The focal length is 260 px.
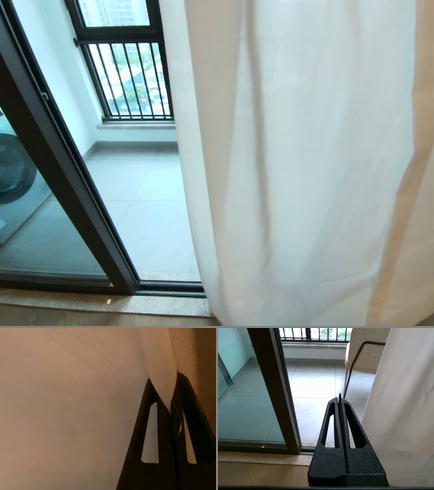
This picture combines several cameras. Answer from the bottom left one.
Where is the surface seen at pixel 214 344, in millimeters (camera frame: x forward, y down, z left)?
(149, -38, -63)

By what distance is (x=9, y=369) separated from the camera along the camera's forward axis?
0.564 feet

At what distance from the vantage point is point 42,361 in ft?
0.549

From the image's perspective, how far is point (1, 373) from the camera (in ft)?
0.565

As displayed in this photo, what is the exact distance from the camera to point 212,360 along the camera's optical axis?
15.2 centimetres

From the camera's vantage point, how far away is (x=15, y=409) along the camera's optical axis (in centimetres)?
17.9

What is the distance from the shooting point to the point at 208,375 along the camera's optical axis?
0.504 ft

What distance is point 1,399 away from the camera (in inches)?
7.00

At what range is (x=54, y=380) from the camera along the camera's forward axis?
6.65 inches

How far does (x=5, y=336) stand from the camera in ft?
0.536
